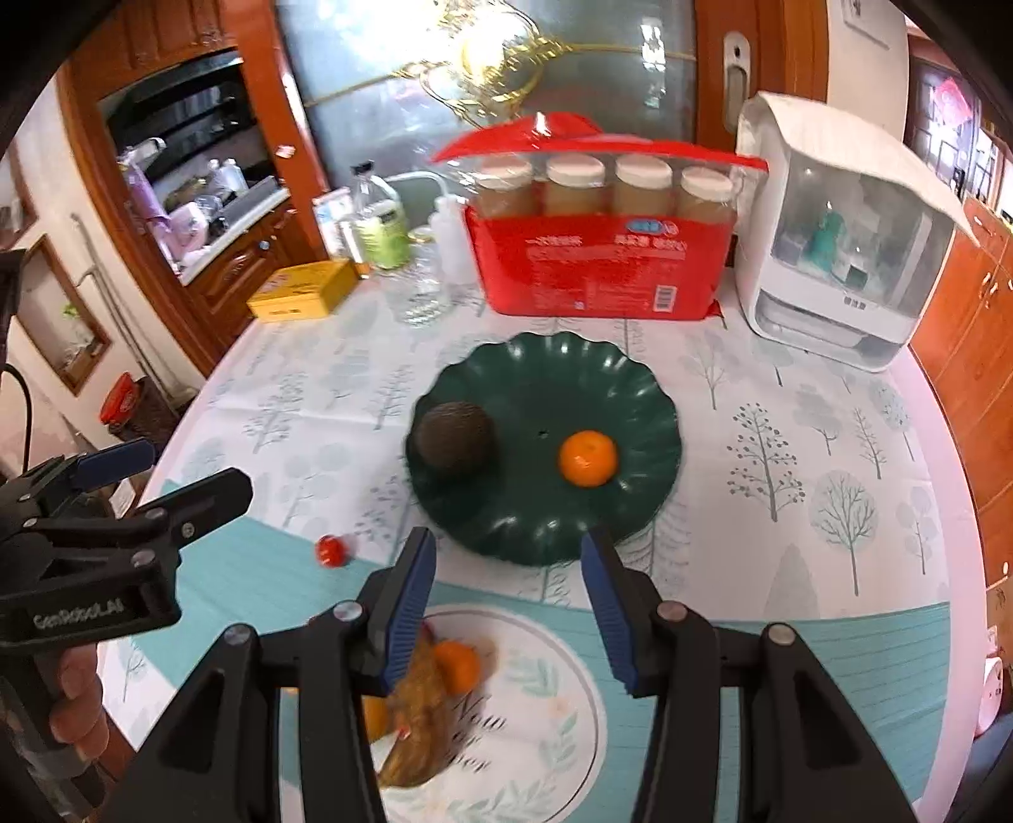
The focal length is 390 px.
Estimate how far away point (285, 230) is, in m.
1.32
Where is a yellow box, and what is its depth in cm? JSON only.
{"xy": [297, 292], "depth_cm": 50.9}
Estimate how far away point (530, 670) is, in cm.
24.2
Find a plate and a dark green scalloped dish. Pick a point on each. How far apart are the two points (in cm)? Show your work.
Plate: pixel (529, 732), depth: about 21.4 cm
Dark green scalloped dish: pixel (543, 390), depth: about 37.7 cm
Difference in the image plane: about 25.5 cm
Depth difference = 37.7 - 21.4 = 16.3 cm
Distance = sqrt(difference in the image plane^2 + depth difference^2) = sqrt(25.5^2 + 16.3^2) = 30.3 cm
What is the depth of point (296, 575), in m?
0.30
